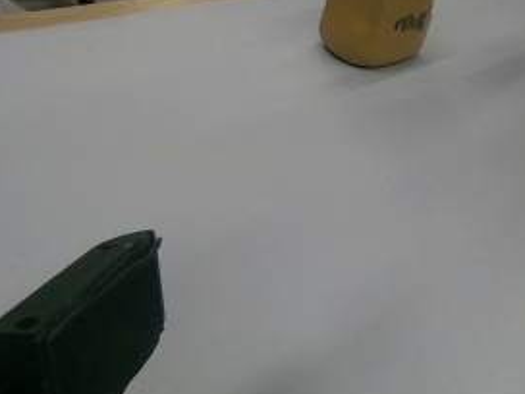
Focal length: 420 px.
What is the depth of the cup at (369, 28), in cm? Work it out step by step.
Physical size: about 8.1 cm
Edges: (319, 28), (427, 28)
Apparent size = 427 - 319 = 108 px
Distance = focal length * physical size / apparent size = 420 * 8.1 / 108 = 31.5 cm
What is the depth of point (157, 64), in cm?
29.0
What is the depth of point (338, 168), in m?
0.23
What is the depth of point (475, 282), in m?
0.18
